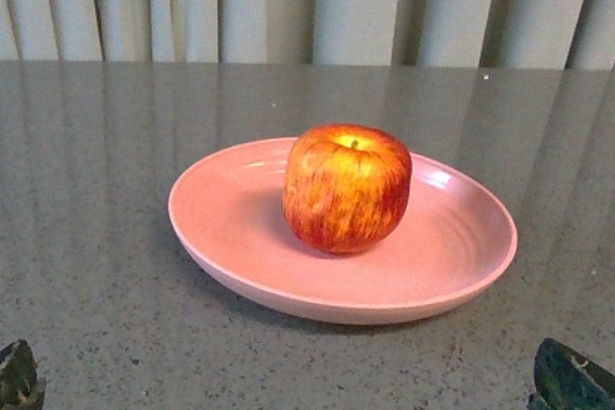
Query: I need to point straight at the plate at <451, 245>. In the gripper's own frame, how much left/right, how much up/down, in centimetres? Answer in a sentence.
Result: To line the gripper up with the plate at <451, 245> in its own frame, it should move 12.4 cm to the right and 11.3 cm down.
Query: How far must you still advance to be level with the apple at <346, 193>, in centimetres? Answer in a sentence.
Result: The fingertips would come level with the apple at <346, 193> after a forward move of 18.9 cm.
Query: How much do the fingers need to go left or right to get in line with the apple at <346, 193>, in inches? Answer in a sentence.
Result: The lateral move that lines the hand up with the apple at <346, 193> is 2.1 in to the right.
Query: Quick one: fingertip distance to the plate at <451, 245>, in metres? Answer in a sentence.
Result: The separation between the fingertips and the plate at <451, 245> measures 0.271 m.
